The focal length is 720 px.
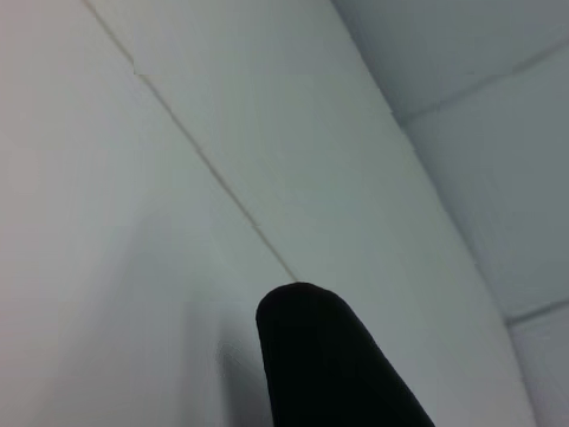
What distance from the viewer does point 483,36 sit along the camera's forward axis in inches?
35.29

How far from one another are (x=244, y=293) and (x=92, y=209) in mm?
93

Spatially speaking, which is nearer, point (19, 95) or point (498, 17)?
point (19, 95)

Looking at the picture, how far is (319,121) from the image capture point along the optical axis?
0.549m

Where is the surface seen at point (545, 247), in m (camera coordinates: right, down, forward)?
(0.369, 0.048, 1.028)

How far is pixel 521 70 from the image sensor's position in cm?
91.7

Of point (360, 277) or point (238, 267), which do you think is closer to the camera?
point (238, 267)

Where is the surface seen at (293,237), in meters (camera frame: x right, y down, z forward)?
(0.005, 0.013, 0.386)

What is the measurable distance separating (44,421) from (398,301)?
1.295 feet

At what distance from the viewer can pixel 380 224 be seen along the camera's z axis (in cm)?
58.9

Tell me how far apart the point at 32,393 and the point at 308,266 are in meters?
0.229

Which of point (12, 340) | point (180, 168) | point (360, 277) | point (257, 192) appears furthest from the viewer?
point (360, 277)

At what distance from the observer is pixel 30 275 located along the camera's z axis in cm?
18.6

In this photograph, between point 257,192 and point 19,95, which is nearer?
point 19,95

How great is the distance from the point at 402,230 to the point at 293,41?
204 millimetres

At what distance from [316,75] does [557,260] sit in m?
0.589

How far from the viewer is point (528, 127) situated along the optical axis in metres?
0.953

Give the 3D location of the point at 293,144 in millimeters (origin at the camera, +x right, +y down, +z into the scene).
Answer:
(6, -44, 459)

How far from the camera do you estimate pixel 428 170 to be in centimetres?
99.5

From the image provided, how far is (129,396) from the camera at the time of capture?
202mm

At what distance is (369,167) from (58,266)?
0.477 m

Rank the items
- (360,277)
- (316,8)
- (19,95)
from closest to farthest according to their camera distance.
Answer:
(19,95)
(360,277)
(316,8)

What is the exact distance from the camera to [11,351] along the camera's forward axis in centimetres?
16.9
